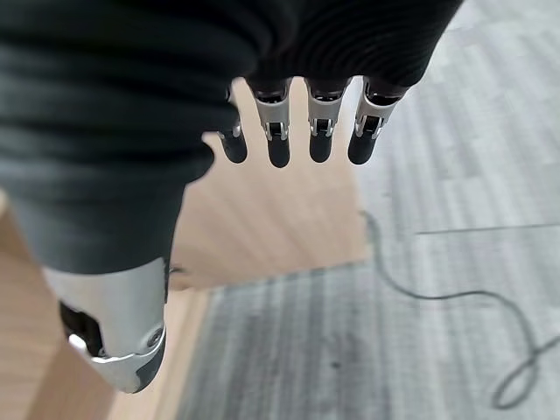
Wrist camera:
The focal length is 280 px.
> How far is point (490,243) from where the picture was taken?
23 inches or so.
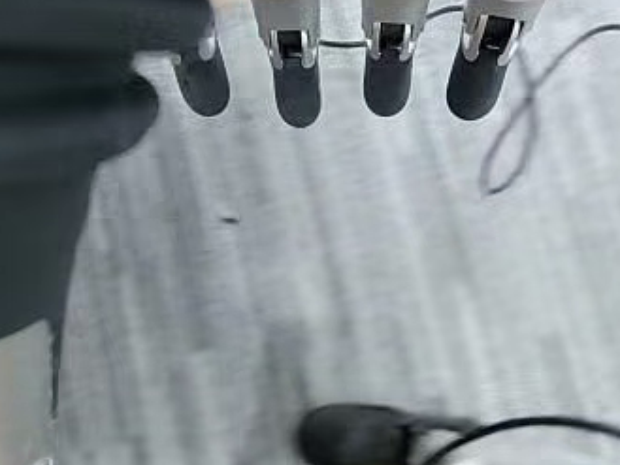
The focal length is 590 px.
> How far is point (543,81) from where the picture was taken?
26 inches or so.
